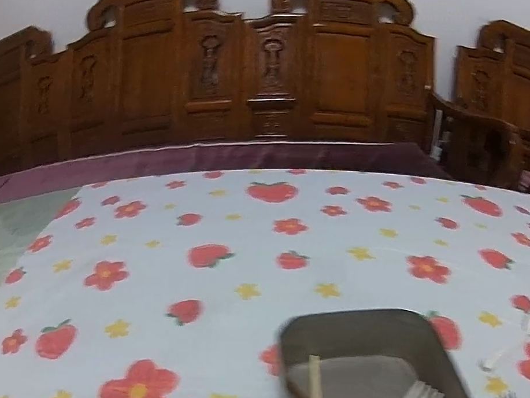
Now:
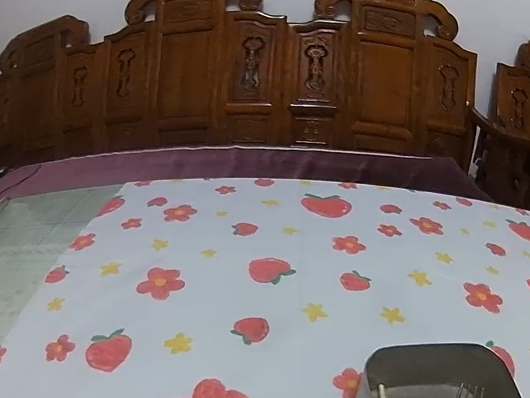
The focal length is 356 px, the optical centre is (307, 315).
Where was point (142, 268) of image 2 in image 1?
[90, 263]
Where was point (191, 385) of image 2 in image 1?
[125, 366]
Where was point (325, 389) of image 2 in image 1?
[251, 363]
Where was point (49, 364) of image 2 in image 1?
[4, 357]
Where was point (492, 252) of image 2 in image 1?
[442, 225]
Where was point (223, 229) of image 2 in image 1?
[168, 221]
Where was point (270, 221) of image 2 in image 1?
[215, 210]
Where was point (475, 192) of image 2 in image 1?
[434, 172]
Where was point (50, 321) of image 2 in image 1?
[7, 318]
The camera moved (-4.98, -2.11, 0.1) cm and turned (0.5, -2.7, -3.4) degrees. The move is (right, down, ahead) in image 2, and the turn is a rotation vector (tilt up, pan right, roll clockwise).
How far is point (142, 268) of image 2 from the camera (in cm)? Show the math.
In image 1: (90, 263)
Lens distortion: too large to triangulate
Estimated depth ≈ 39.7 cm
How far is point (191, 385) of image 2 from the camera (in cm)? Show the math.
In image 1: (125, 366)
Lens distortion: too large to triangulate
Estimated depth ≈ 28.6 cm
